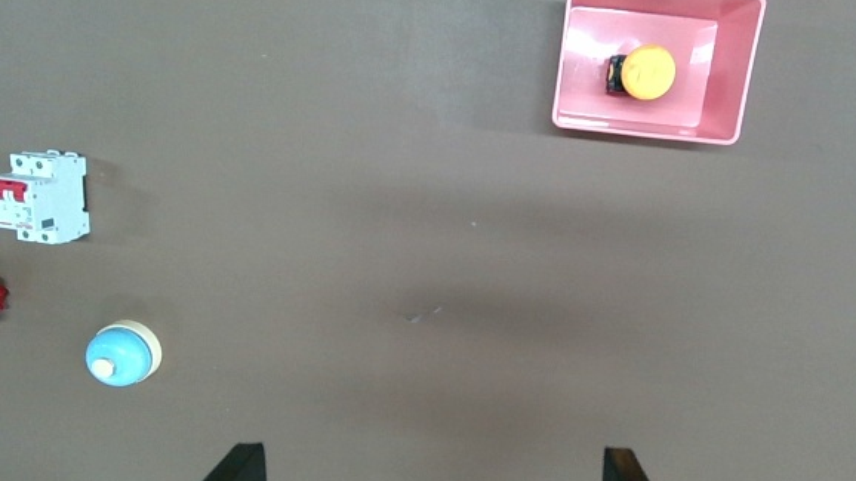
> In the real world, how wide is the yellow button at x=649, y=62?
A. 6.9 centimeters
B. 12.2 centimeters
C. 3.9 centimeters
C.
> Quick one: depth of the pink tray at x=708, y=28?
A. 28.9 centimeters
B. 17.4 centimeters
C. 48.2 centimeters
C.
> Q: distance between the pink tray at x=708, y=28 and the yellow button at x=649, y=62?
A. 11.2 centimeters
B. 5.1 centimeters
A.
